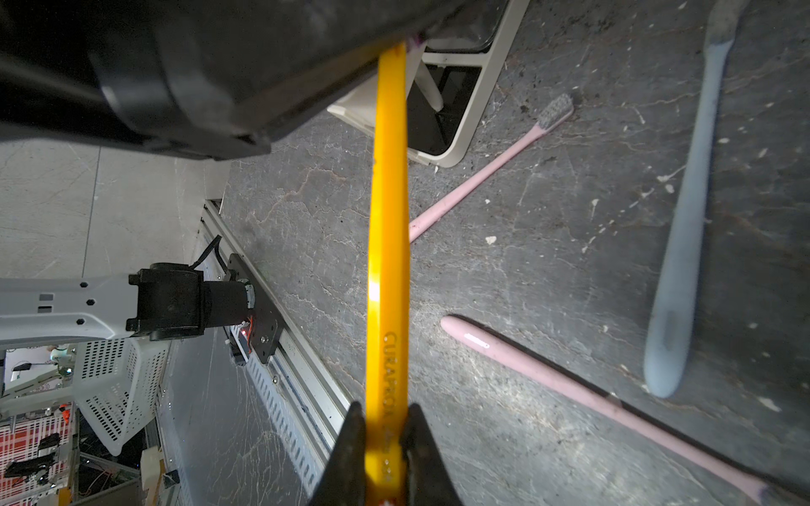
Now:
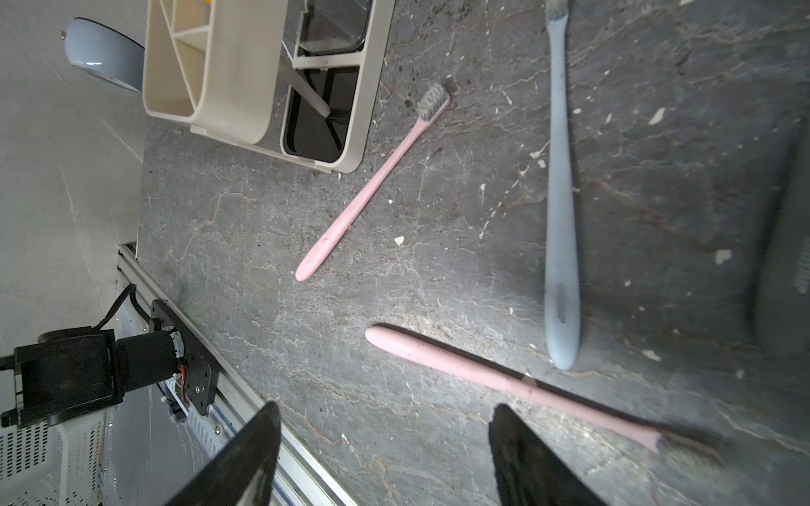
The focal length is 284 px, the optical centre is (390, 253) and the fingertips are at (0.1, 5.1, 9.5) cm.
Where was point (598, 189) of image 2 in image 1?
[734, 224]
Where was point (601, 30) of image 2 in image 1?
[771, 60]
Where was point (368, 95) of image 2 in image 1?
[483, 96]
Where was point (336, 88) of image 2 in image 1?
[447, 85]
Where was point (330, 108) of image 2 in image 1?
[444, 103]
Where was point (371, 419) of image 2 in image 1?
[431, 402]
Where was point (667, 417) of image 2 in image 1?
[776, 470]
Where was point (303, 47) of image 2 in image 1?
[427, 43]
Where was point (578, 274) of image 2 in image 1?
[695, 306]
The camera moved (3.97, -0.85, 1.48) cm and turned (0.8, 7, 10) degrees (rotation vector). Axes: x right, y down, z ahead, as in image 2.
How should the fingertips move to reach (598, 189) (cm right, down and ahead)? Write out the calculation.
In image 1: (734, 224)
Lens distortion: small
With the camera's turn undone = (734, 224) rotated by (-0.8, -7, -10) degrees = (650, 182)
Parallax in x = 650 - 598 = 52 px
Pixels from centre = 650 - 390 = 260 px
Depth = (focal length * move right - pixels from centre * move ahead) / parallax = (284 * 3.97 - 260 * 1.48) / 52 = (1127.48 - 384.8) / 52 = 742.68 / 52 = 14.3 cm
Right of the camera ~ 10.5 cm
Down from the camera ~ -3.0 cm
Offset = (right, down, depth) - fingertips = (10.5, -3.0, 14.3) - (0.1, 5.1, 9.5) = (10.4, -8.1, 4.8) cm
Between the fingers? no
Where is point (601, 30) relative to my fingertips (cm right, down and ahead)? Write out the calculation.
In image 1: (771, 60)
Lens distortion: small
With the camera's turn undone = (771, 60) rotated by (-0.8, -7, -10) degrees = (653, 38)
Parallax in x = 653 - 601 = 52 px
Pixels from centre = 653 - 390 = 263 px
Depth = (focal length * move right - pixels from centre * move ahead) / parallax = (284 * 3.97 - 263 * 1.48) / 52 = (1127.48 - 389.24) / 52 = 738.24 / 52 = 14.2 cm
Right of the camera ~ 10.6 cm
Down from the camera ~ -10.4 cm
Offset = (right, down, depth) - fingertips = (10.6, -10.4, 14.2) - (0.1, 5.1, 9.5) = (10.5, -15.5, 4.7) cm
Between the fingers? no
